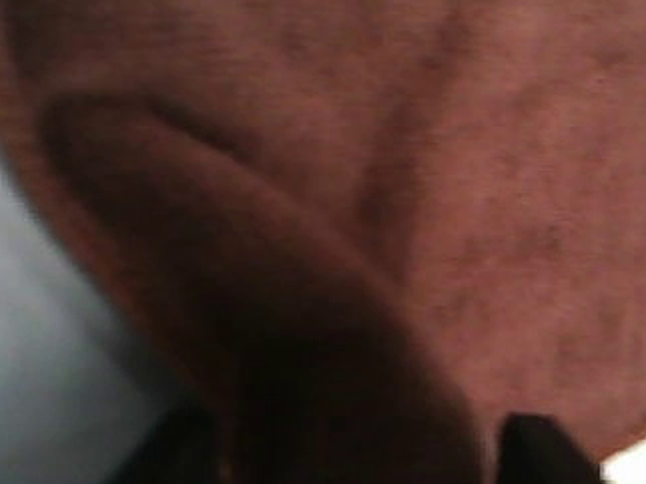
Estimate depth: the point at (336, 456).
12.0 centimetres.

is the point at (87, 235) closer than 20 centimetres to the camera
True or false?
True.

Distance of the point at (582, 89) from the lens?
17.7 centimetres.

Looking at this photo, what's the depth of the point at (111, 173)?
11.1 centimetres.

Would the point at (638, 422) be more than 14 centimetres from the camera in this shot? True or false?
True.

